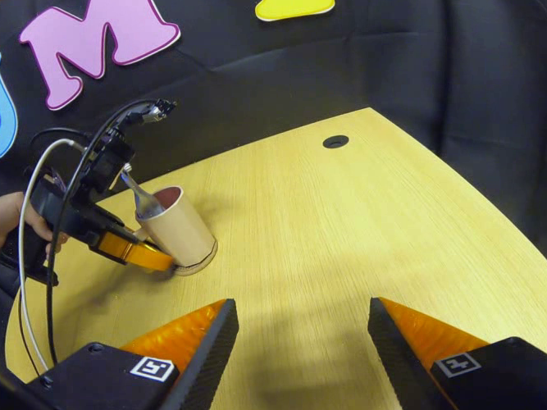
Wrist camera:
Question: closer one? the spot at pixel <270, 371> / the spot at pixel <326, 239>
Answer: The spot at pixel <270, 371> is nearer.

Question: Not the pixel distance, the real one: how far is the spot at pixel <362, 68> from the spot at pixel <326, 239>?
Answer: About 17.7 in apart.

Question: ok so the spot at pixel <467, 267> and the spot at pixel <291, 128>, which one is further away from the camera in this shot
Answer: Probably the spot at pixel <291, 128>.

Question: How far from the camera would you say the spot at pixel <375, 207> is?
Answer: It's 13.0 in away.

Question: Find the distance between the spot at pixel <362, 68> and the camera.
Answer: Looks like 19.3 in.

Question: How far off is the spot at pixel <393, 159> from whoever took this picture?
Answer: 15.6 in.

